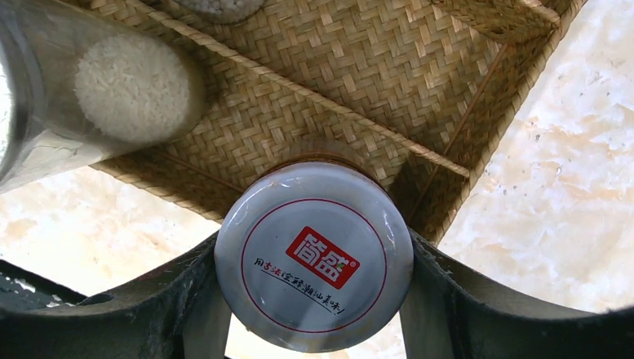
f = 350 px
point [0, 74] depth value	8.3 cm.
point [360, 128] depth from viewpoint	23.7 cm.
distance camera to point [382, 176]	24.5 cm.
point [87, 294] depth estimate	26.9 cm.
